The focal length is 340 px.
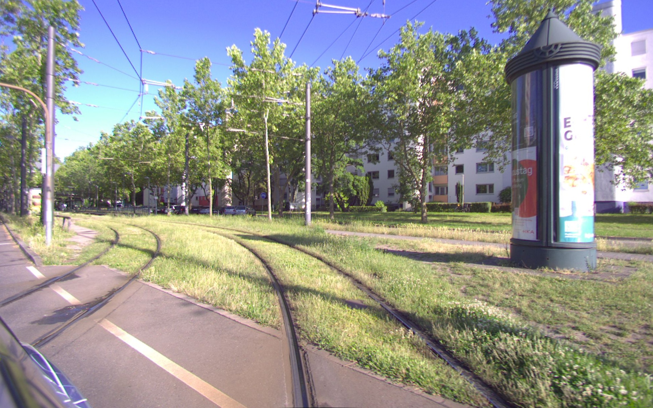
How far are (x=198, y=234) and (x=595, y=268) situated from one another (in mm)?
12712

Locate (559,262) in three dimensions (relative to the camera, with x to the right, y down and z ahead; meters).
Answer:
(4.58, 1.12, 6.54)

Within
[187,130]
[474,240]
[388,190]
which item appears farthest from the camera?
[388,190]

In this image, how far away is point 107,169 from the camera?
55.6 meters

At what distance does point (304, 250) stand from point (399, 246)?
312 cm

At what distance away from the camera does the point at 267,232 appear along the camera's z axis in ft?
49.7

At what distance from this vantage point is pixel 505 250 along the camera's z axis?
29.1 ft

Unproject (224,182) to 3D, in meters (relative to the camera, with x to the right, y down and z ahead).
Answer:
(-18.93, -3.86, 66.41)

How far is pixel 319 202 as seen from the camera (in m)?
61.7

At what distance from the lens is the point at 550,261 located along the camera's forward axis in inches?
262

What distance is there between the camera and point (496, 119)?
23290 mm

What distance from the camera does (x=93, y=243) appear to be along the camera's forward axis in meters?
11.4

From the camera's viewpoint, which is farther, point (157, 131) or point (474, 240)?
point (157, 131)

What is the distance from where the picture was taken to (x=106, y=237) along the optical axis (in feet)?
42.2

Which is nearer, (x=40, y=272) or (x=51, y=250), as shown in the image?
(x=40, y=272)

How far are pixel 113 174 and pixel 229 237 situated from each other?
55.0 metres

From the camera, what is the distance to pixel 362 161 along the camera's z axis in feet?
170

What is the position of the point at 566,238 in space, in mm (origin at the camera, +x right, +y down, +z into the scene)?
(4726, 661, 6534)

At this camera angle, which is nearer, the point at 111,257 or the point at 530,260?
the point at 530,260

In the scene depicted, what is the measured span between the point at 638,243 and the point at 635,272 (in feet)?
18.8

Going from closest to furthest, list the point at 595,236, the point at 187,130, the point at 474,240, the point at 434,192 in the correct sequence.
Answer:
the point at 595,236 < the point at 474,240 < the point at 187,130 < the point at 434,192

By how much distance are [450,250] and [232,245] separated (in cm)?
622

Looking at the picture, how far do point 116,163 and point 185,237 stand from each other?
52580mm
